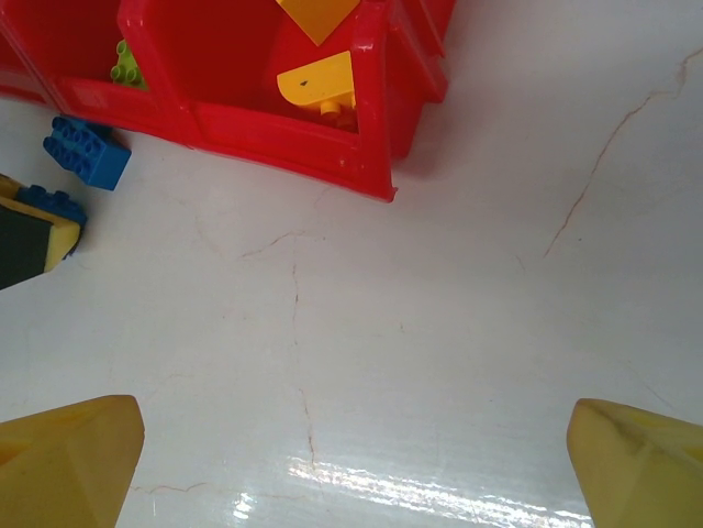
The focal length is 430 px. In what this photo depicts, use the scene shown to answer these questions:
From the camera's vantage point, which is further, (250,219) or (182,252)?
(182,252)

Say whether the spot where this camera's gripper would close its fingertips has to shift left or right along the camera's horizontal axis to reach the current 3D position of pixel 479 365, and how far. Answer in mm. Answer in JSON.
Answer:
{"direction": "right", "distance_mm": 55}

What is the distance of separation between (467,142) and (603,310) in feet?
0.298

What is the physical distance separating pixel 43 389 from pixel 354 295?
268 mm

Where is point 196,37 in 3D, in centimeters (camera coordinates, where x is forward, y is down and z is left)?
(20.2, -10.7, 7.2)

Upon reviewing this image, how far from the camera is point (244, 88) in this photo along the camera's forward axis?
237mm

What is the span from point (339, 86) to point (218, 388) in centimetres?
17.6

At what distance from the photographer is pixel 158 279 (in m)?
0.276

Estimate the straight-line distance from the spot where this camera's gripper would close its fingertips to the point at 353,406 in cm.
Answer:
12.1

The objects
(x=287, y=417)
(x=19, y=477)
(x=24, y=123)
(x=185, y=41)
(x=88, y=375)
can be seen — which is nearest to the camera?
(x=19, y=477)

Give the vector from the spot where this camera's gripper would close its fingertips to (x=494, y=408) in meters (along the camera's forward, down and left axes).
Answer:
(0.087, 0.027, -0.060)

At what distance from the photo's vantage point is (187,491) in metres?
0.252

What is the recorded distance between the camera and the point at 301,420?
8.72 inches

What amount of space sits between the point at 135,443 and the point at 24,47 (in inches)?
10.51

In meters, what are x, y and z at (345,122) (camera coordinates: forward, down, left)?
(0.197, -0.064, 0.002)

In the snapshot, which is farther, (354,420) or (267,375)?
(267,375)

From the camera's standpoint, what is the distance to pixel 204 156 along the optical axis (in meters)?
0.266

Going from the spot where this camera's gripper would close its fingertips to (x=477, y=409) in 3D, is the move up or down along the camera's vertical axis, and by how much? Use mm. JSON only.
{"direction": "down", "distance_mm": 29}

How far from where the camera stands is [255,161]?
0.688 ft

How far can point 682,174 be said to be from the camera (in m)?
0.159

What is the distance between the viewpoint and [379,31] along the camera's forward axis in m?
0.134

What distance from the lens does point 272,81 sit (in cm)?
24.4

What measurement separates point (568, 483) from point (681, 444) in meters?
0.117

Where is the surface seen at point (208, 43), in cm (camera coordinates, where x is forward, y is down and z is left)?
(20.9, -10.7, 6.9)

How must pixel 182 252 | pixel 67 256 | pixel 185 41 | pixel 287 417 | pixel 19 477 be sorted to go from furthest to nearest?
pixel 67 256, pixel 182 252, pixel 287 417, pixel 185 41, pixel 19 477

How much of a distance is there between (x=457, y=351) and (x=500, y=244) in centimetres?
5.0
